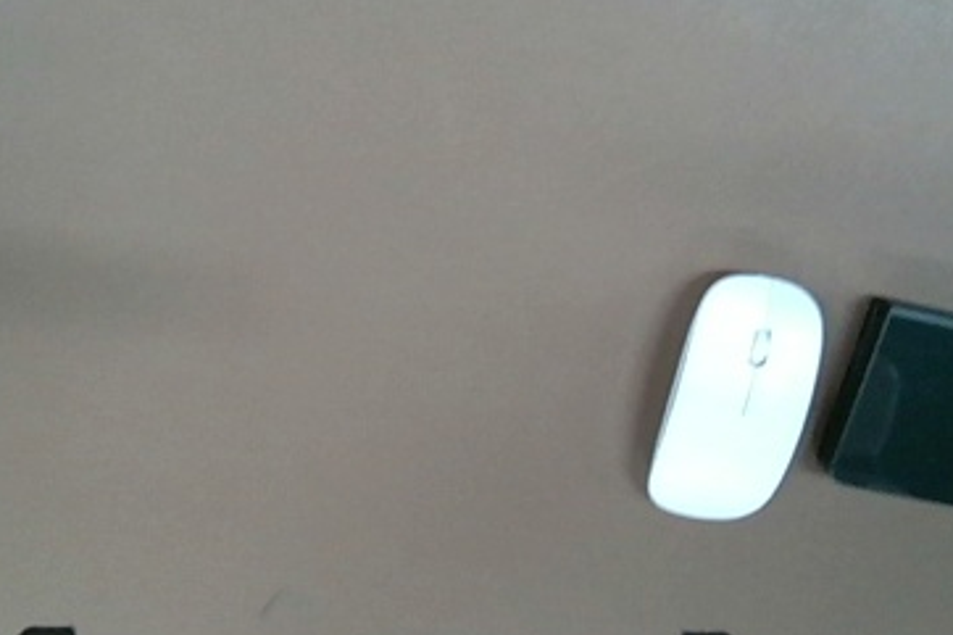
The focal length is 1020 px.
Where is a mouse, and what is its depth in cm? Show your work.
Position in the image: (735, 399)
Opposite edges: (704, 520), (775, 278)
Span in pixels = √((775 - 704)² + (520 - 278)²) = 252 px
Actual span ≈ 11.2 cm
Distance from the camera = focal length · actual span / span in pixels = 1020 · 11.2 / 252 = 45.3 cm
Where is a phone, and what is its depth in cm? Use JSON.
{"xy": [935, 404], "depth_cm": 43.7}
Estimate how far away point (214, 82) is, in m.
0.40
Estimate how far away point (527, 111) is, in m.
0.41
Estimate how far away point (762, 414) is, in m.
0.42
